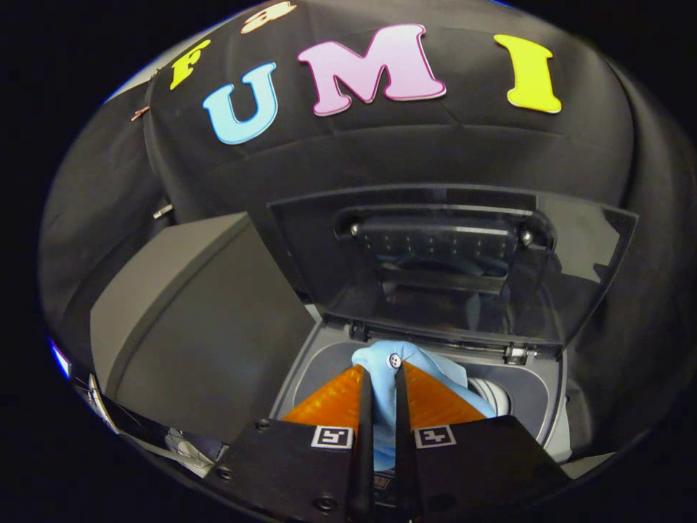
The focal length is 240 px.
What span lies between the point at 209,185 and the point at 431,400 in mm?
1099

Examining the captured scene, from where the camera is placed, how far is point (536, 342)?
0.195 m

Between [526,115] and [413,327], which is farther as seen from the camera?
[526,115]

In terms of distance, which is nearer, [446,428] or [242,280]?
[446,428]

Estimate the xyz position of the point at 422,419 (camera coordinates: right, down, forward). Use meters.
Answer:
(0.027, 0.074, 0.073)

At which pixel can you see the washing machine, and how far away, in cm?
(322, 362), 31.5 cm

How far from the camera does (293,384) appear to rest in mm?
287

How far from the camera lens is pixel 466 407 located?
75mm

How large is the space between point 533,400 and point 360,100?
0.802 metres

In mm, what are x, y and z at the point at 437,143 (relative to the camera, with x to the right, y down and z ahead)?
(222, -368, 532)

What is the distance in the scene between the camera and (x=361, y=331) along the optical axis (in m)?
0.314

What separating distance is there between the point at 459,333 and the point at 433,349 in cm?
4.5

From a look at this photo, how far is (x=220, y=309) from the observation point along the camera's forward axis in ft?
0.828

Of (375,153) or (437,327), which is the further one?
(375,153)

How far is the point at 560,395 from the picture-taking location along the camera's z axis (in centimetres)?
13.6

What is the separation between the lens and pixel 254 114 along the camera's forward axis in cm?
59.8

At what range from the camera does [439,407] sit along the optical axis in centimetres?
8.0

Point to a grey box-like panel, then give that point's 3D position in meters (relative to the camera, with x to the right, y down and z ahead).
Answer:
(199, 327), at (-0.172, 0.080, 0.221)

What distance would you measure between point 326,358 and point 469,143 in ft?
2.141

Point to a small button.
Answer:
(395, 362)
